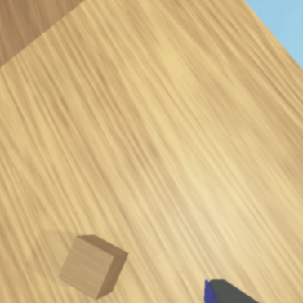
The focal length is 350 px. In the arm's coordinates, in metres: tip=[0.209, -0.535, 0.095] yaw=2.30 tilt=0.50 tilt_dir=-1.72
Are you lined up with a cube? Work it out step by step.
Cube: pixel (93, 265)
Going straight down, the gripper lands at: (174, 255)
Gap right in the picture ≈ -0.052 m
Gap up in the picture ≈ -0.006 m
Picture right, in the arm's axes = (cos(yaw), sin(yaw)) = (cos(2.30), sin(2.30)) = (-0.666, 0.746)
Picture up, in the arm's axes = (-sin(yaw), cos(yaw)) = (-0.746, -0.666)
Move = gap right * picture right + gap up * picture up = -0.052 * (-0.666, 0.746) + (-0.006) * (-0.746, -0.666) = (0.039, -0.035) m
Target = tip + move = (0.209, -0.535) + (0.039, -0.035) = (0.248, -0.570) m
Length of the move = sqrt(0.039^2 + (-0.035)^2) = 0.052 m
Lined up (within 0.02 m)? 0.052 >= 0.02, so no
